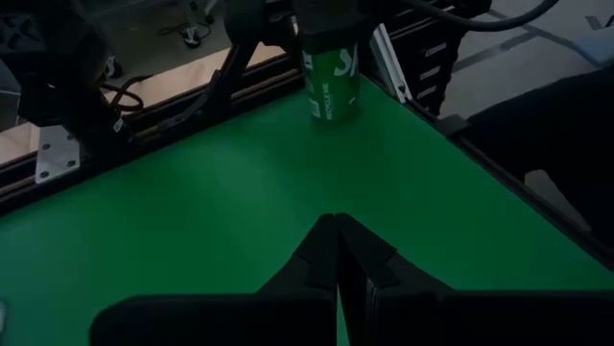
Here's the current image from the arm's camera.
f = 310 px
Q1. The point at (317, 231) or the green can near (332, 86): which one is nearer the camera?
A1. The point at (317, 231).

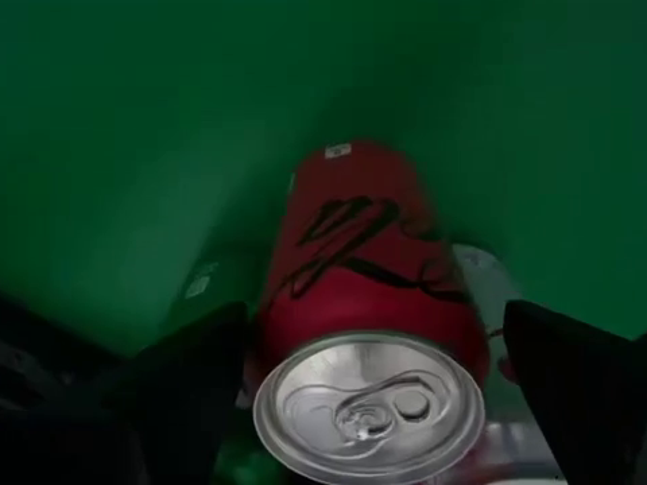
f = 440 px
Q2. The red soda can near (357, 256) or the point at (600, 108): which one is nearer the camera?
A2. The red soda can near (357, 256).

